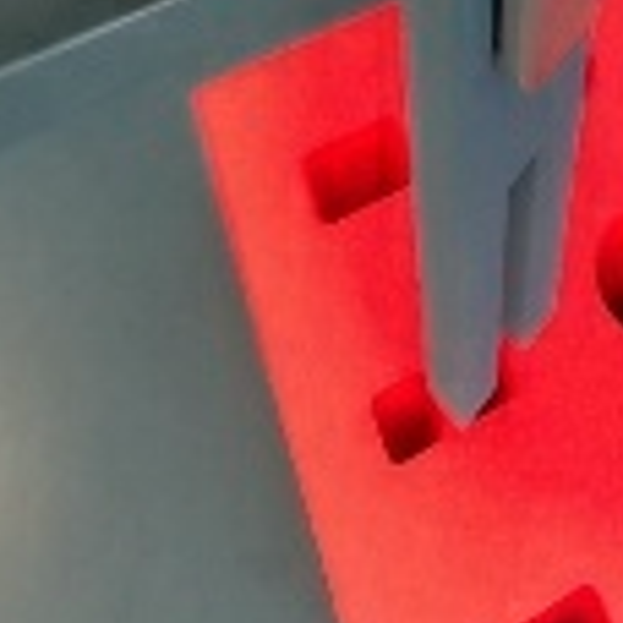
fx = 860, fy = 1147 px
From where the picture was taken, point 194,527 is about 0.311 meters away.
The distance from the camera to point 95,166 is 0.368 meters.
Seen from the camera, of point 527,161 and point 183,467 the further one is point 183,467.
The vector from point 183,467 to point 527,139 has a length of 0.190 meters.
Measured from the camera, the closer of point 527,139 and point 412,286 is point 527,139.
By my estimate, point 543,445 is 0.254 meters from the camera.
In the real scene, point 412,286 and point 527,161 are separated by 0.110 meters, point to point.
